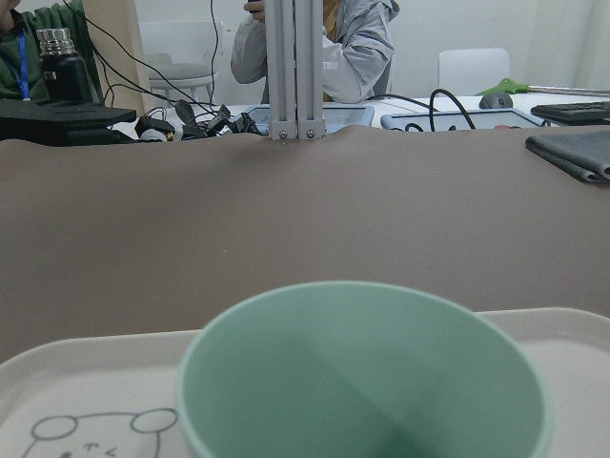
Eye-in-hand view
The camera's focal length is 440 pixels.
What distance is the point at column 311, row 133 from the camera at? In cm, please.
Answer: ~53.1 centimeters
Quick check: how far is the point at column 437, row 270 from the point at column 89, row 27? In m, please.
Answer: ~1.071 meters
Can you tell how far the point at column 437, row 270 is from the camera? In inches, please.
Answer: ~11.3 inches
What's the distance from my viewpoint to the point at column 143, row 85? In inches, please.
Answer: ~43.7 inches
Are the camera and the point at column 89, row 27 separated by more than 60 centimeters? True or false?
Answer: True
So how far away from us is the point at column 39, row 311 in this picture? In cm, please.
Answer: ~25.8 centimeters
